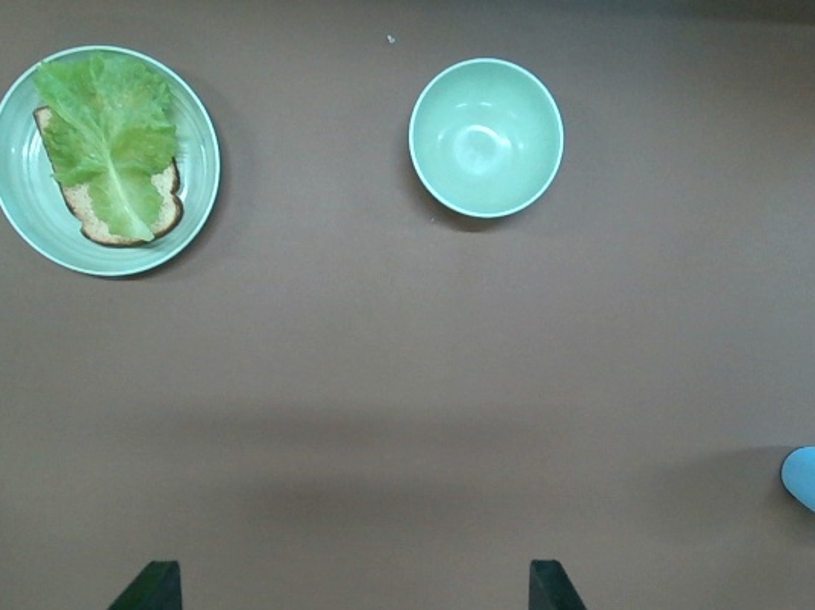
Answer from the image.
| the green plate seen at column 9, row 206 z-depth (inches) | 20.5 |
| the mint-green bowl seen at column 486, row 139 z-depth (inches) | 21.4 |
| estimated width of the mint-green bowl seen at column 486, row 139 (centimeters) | 13.6 |
